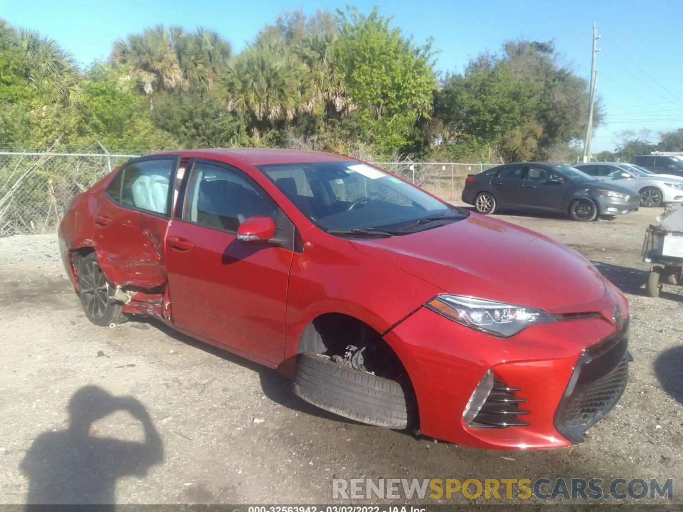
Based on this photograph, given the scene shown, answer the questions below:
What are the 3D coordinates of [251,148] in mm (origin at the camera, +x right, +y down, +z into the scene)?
(-733, -874, 4569)

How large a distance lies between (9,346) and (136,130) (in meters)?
14.0

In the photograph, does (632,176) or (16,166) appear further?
(632,176)

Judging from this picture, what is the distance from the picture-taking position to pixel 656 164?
2365cm

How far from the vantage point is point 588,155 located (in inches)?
1265

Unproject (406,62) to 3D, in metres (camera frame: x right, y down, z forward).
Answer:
(2.54, -7.55, 21.92)

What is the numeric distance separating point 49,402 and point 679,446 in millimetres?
3980

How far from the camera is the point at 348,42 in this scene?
22.5 metres

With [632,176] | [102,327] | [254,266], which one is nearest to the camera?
[254,266]

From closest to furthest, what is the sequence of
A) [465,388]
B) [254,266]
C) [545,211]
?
[465,388], [254,266], [545,211]

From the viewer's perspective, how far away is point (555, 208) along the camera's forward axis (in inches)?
554

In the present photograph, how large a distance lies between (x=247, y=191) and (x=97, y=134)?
1394cm

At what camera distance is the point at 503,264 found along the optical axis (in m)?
3.13

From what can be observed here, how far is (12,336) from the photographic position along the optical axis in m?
5.02

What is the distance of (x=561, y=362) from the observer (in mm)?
2687

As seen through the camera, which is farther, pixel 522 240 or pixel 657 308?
pixel 657 308

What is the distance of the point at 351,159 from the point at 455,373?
7.92 feet

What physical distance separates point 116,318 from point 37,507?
2530mm

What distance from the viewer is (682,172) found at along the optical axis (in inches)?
915

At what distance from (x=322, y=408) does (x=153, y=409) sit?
126cm

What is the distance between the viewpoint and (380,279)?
3.00m

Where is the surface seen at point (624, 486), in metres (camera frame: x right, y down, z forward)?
(1.47, 1.20, 2.91)

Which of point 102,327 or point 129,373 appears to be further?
point 102,327
